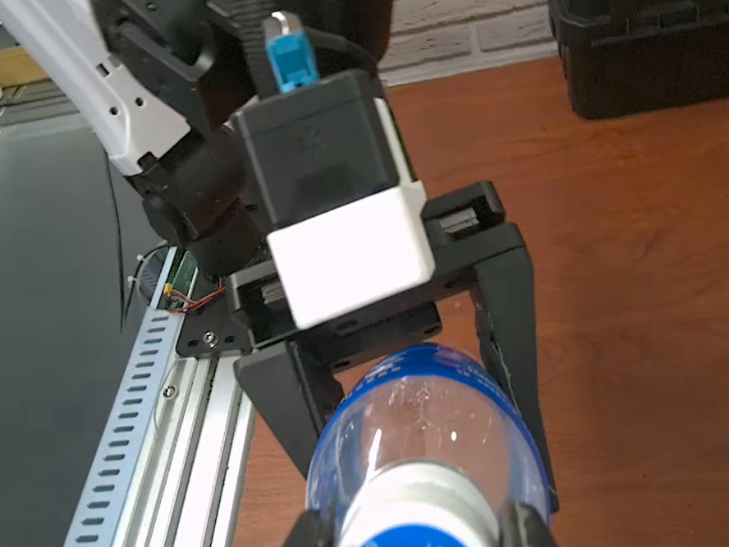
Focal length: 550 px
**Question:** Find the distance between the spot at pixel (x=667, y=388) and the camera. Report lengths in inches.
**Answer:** Around 14.8 inches.

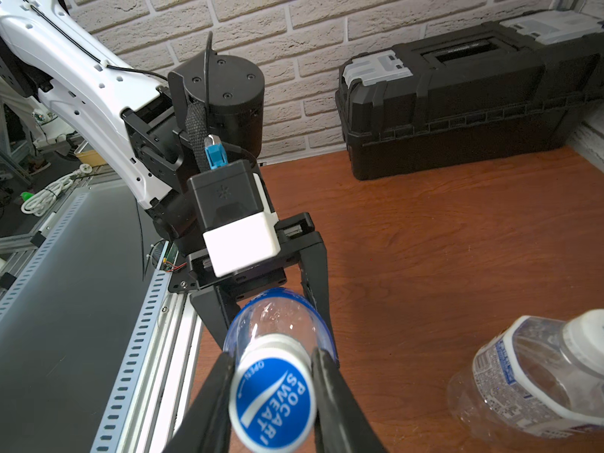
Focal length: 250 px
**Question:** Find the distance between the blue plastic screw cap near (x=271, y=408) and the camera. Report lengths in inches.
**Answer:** Around 3.0 inches.

